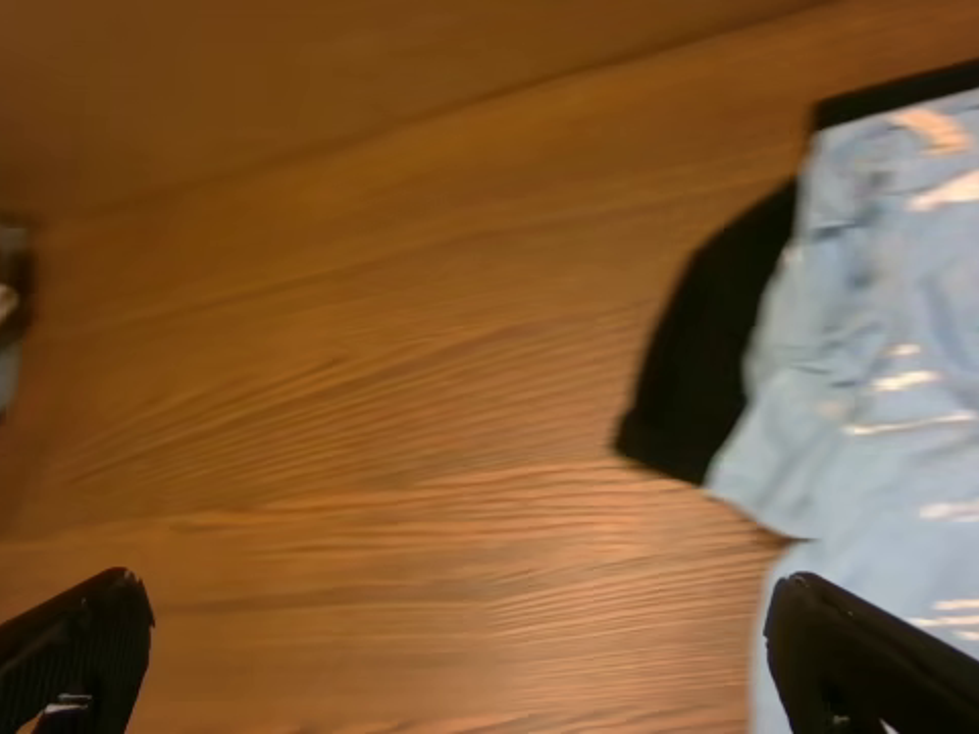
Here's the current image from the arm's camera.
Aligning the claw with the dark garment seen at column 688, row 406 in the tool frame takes 0.160 m right and 0.148 m down.
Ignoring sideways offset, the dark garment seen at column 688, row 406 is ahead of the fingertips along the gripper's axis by 0.338 m.
